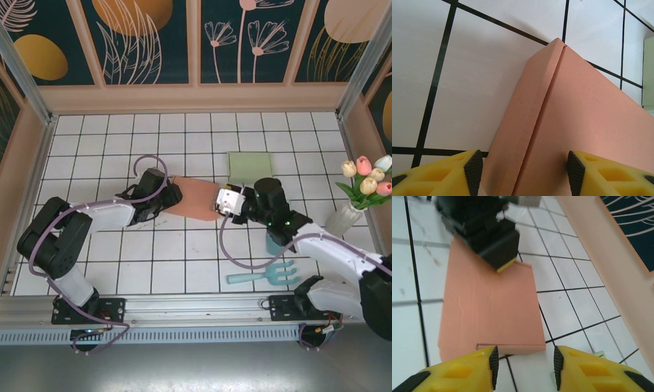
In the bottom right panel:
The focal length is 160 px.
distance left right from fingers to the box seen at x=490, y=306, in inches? 1.8 in to the left
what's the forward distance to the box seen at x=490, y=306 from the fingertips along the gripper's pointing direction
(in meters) 0.114 m
